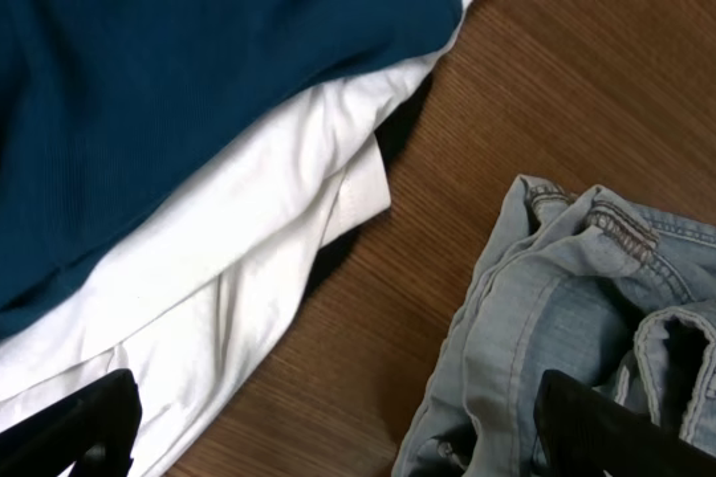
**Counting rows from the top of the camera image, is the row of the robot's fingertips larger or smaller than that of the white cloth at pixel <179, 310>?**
The row number is larger for the robot's fingertips.

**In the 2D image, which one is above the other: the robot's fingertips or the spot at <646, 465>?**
The robot's fingertips appear above the spot at <646, 465> in the 2D image.

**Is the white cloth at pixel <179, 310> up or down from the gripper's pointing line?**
Go down.

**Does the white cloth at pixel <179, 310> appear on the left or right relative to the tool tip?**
I'd say left.

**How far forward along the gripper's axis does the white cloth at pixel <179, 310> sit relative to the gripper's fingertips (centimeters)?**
I'd say 6.5 centimeters.

